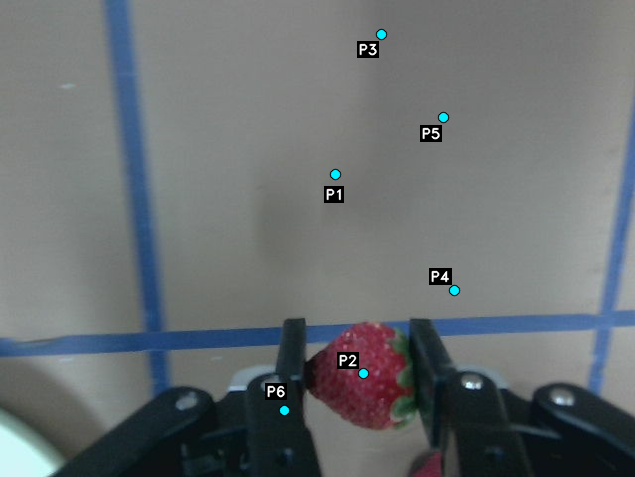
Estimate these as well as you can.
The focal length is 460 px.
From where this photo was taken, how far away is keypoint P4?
233 millimeters.

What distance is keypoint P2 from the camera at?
134 millimeters.

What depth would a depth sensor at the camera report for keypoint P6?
102 millimeters.

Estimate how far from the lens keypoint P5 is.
210 millimeters.

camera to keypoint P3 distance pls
197 millimeters.

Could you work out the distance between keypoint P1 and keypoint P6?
126 millimeters.

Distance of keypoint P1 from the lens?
209 millimeters.

